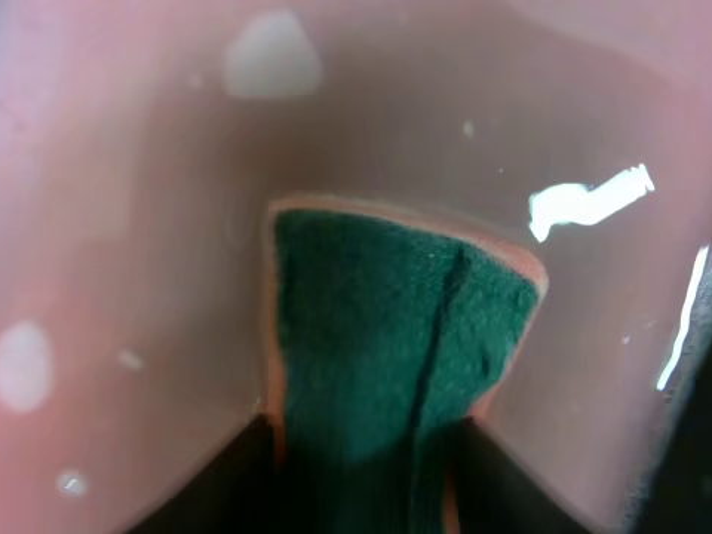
How far is point (85, 462) from me, looking through this camera? [cm] Return JSON. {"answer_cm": 11.3}
Find the depth of point (146, 251). [cm] Return JSON. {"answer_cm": 10.6}
Let me know the depth of point (110, 496). [cm] Return JSON. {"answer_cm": 11.3}
Measure point (110, 496) to point (589, 189), straight line. [cm] Return JSON. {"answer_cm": 12.9}
